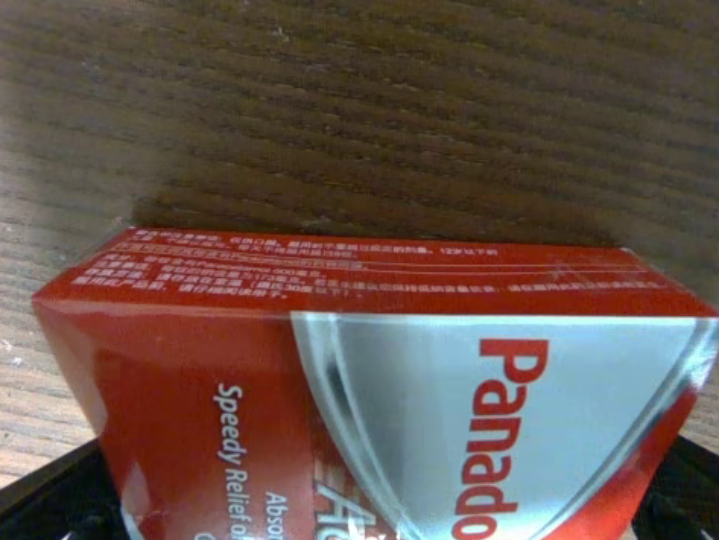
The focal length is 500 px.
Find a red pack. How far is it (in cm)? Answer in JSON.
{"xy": [347, 390], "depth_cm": 6.0}
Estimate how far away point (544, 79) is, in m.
0.08
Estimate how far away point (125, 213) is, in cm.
8.5
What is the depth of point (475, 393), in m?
0.06
